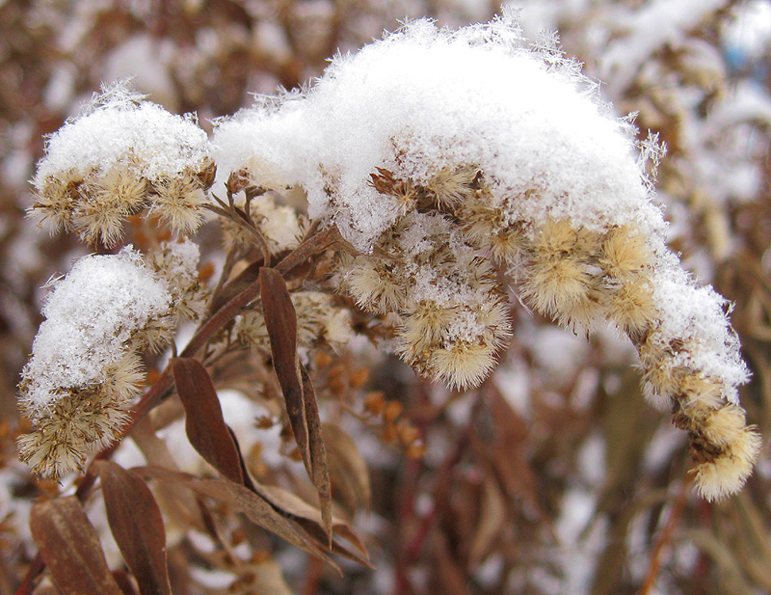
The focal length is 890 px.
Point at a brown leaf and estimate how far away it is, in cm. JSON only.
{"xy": [295, 387], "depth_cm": 9.5}
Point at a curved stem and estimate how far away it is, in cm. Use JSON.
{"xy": [190, 352], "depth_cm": 10.9}
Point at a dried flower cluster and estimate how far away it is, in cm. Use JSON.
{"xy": [499, 215], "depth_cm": 9.1}
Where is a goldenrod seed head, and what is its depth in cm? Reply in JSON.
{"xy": [728, 468], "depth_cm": 9.3}
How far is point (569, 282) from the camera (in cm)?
9.0
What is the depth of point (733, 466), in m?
0.093
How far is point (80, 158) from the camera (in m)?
0.098
